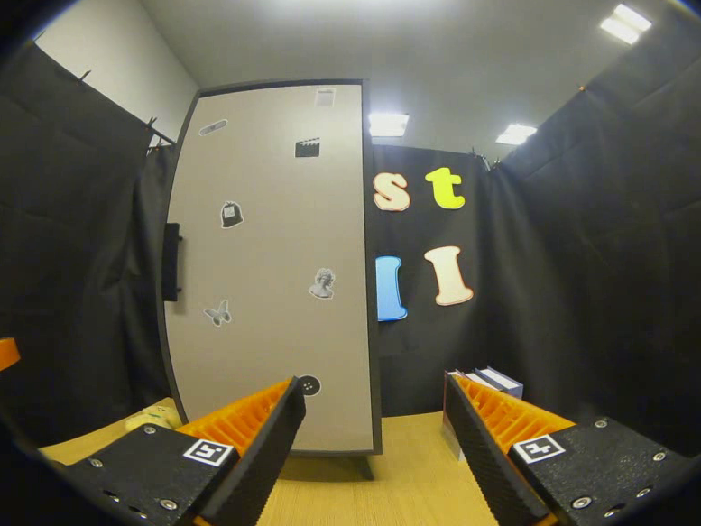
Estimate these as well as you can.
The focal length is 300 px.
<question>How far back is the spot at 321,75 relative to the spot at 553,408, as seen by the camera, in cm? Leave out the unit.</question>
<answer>147.3</answer>
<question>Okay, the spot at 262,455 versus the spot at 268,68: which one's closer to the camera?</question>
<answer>spot at 262,455</answer>
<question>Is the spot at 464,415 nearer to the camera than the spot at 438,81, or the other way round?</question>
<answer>spot at 464,415</answer>
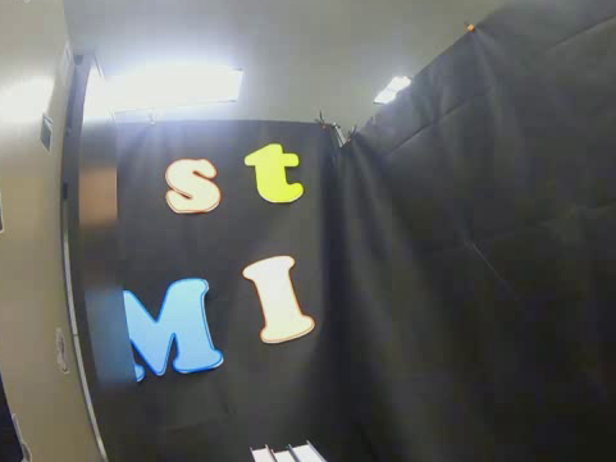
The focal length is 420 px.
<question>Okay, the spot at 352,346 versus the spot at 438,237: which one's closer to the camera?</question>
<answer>spot at 438,237</answer>
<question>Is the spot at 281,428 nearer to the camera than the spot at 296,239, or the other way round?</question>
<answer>spot at 281,428</answer>
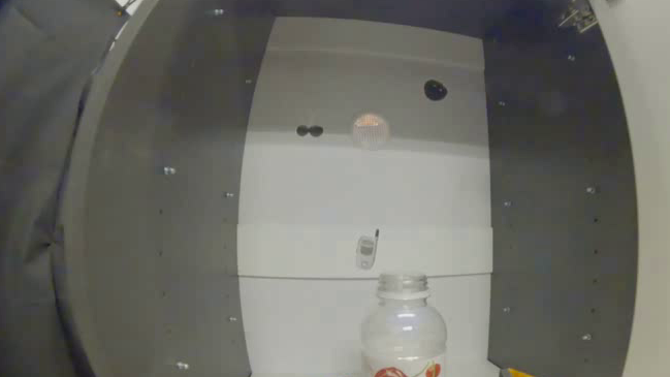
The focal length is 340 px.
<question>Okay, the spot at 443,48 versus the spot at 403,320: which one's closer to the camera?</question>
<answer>spot at 403,320</answer>
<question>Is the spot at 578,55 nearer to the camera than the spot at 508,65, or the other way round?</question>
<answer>spot at 578,55</answer>
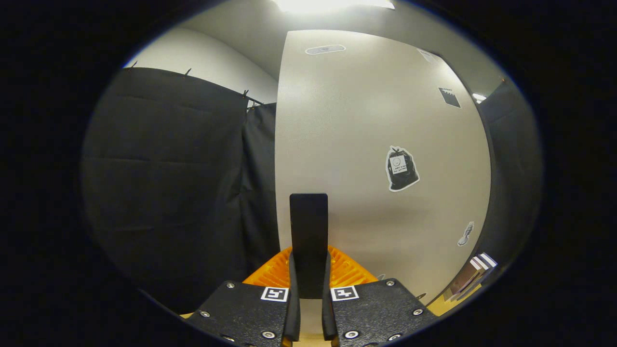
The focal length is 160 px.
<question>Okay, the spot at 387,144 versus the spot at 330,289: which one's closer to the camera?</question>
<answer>spot at 330,289</answer>
